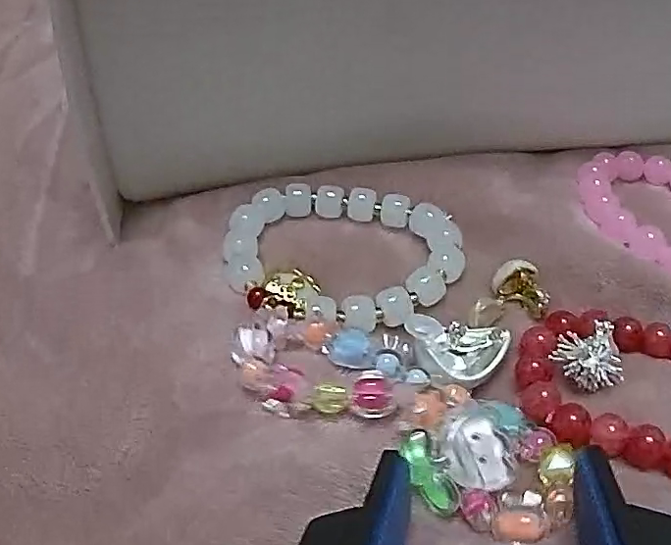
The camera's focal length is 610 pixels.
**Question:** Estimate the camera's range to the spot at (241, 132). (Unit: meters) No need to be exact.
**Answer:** 0.19

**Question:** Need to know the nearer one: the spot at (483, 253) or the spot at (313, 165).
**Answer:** spot at (483, 253)

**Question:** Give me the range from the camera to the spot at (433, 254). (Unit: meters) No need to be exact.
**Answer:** 0.17

